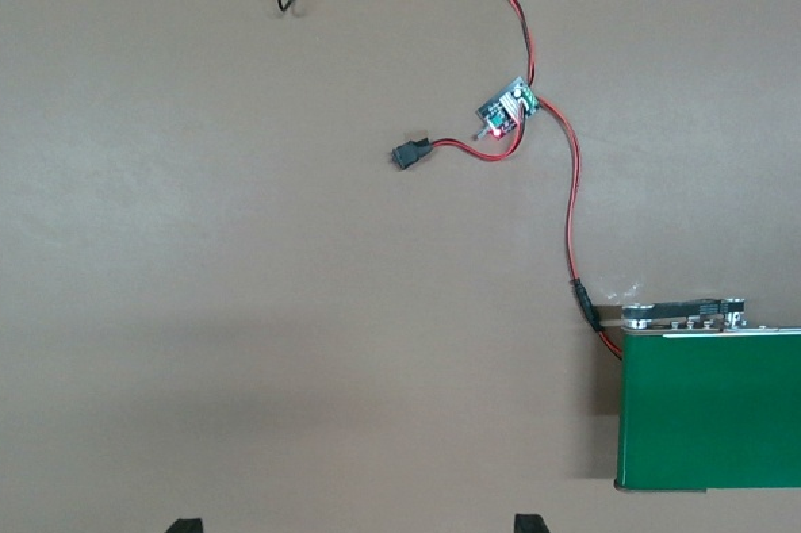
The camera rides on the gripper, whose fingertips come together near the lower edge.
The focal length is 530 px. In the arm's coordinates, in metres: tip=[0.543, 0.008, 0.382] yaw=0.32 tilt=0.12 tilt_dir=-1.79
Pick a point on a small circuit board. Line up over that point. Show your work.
Small circuit board: pixel (501, 114)
Where the gripper would land: (408, 318)
Gap right in the picture ≈ 0.091 m
Gap up in the picture ≈ 0.199 m
Picture right, in the arm's axes = (cos(yaw), sin(yaw)) = (cos(0.32), sin(0.32)) = (0.949, 0.315)
Picture up, in the arm's axes = (-sin(yaw), cos(yaw)) = (-0.315, 0.949)
Move = gap right × picture right + gap up × picture up = 0.091 × (0.949, 0.315) + 0.199 × (-0.315, 0.949) = (0.024, 0.218) m
Goal = tip + move = (0.543, 0.008) + (0.024, 0.218) = (0.567, 0.226) m
Distance to move = √(0.024² + 0.218²) = 0.219 m
Lined up before moving (within 0.02 m)? 0.219 ≥ 0.02, so no
